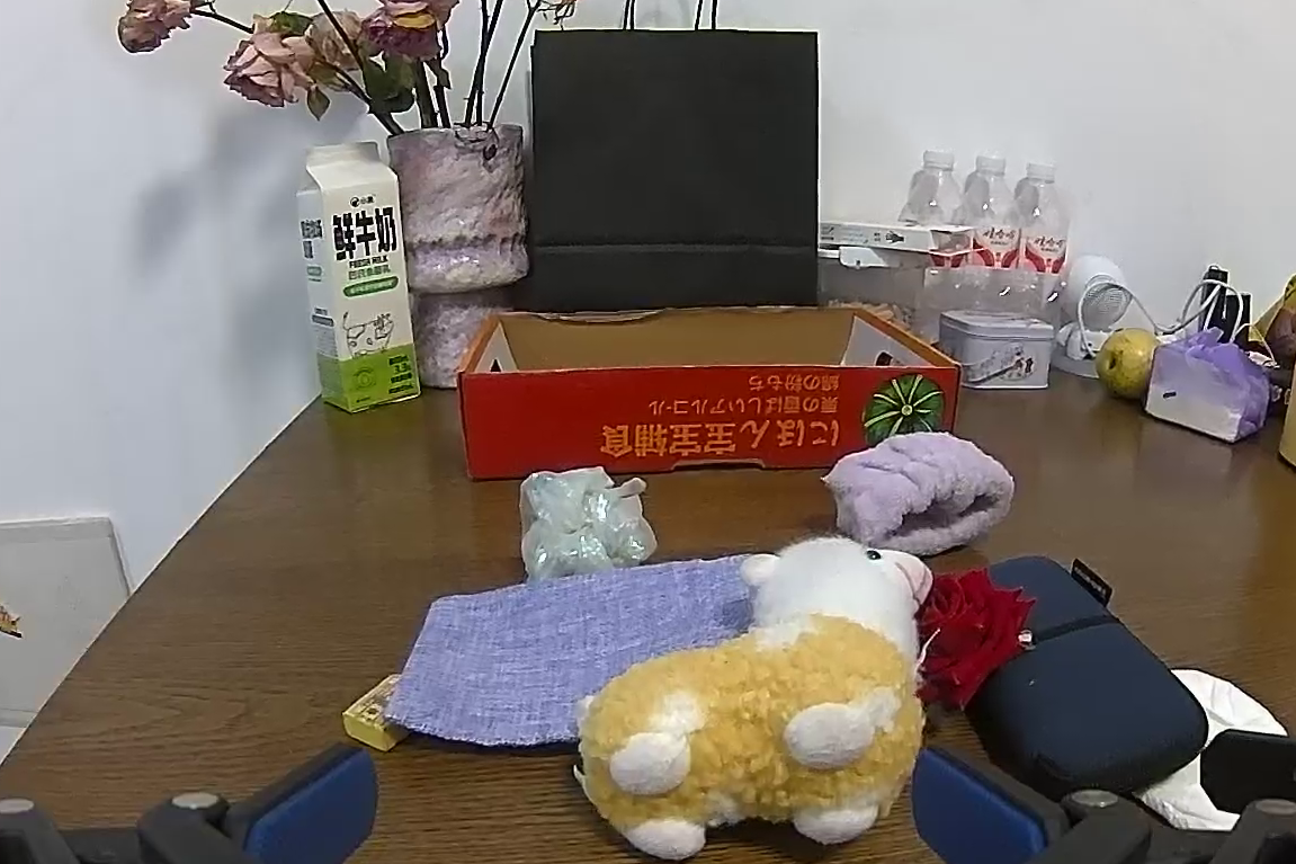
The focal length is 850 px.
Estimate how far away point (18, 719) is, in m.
0.98
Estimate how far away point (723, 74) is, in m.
0.65
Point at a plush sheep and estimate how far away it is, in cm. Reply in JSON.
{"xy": [763, 705], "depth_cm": 22.6}
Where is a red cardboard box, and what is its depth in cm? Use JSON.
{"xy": [707, 424], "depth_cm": 52.4}
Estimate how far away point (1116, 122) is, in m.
0.77
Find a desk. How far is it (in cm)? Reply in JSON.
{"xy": [200, 604], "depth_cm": 39.3}
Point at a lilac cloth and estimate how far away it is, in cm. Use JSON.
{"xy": [561, 655], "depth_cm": 32.7}
